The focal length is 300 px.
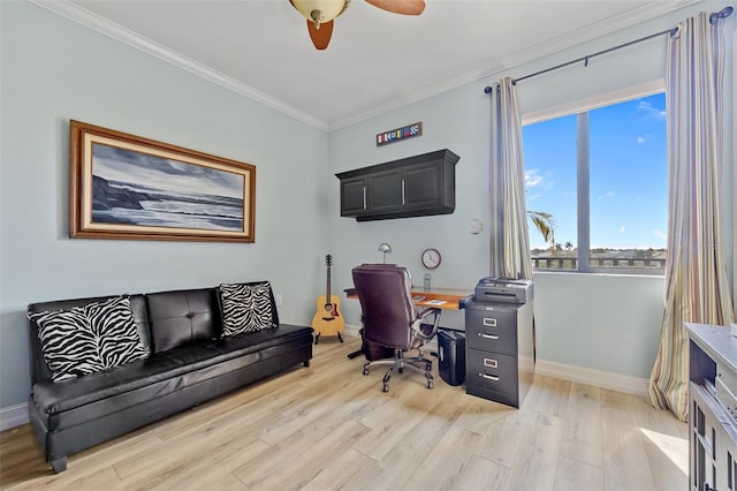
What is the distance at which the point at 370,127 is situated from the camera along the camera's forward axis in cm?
397

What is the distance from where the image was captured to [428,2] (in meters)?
2.21

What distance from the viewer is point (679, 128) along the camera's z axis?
2104 mm

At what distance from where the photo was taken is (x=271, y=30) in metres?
2.49

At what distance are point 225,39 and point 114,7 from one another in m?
0.74

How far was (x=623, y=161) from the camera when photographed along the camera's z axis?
2.49 meters

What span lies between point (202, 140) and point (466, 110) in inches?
106

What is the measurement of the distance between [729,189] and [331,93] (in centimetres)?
350

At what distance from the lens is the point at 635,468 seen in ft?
5.13

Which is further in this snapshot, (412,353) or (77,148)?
(412,353)

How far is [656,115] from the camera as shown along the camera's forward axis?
2369mm

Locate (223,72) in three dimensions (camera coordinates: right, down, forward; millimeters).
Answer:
(-1459, -1749, 3061)

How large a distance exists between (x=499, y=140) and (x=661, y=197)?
4.29 feet

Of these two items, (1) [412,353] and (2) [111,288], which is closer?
(2) [111,288]

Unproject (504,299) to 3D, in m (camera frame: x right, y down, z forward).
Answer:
(1.05, 0.41, 2.34)

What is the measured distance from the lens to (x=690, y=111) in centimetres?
208

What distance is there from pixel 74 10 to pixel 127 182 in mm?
1240

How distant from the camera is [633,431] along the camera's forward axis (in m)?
1.87

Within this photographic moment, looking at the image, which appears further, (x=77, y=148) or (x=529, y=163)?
(x=529, y=163)

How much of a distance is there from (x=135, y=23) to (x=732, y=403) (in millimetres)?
3919

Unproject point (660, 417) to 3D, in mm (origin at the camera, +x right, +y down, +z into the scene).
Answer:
(1931, 1139, 2006)
